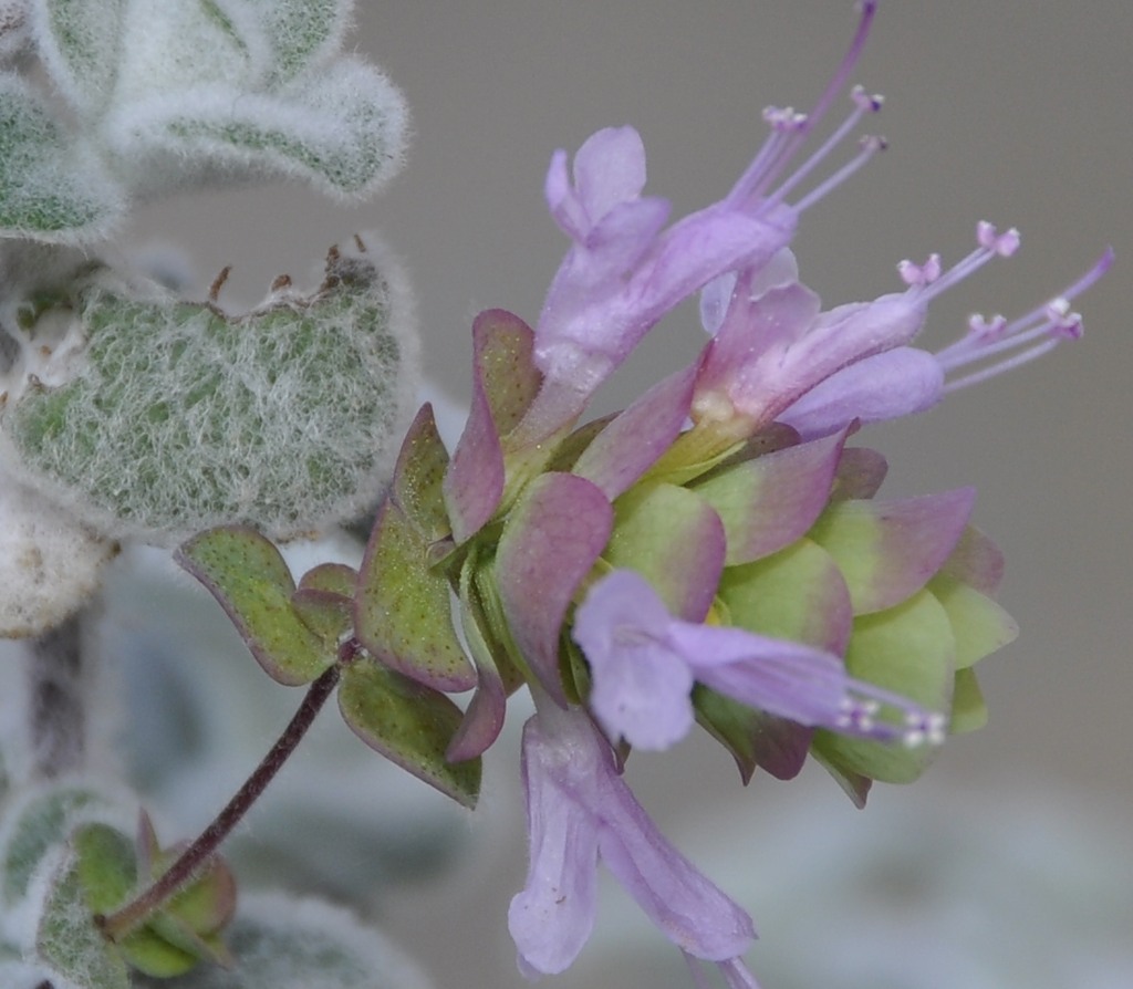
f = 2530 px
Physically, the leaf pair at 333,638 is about one centimetre in length.
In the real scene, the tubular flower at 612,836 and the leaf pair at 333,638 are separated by one centimetre, point to point.
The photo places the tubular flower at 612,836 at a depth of eight centimetres.
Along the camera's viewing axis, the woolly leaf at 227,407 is nine centimetres out.
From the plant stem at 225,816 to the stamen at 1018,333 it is three centimetres.
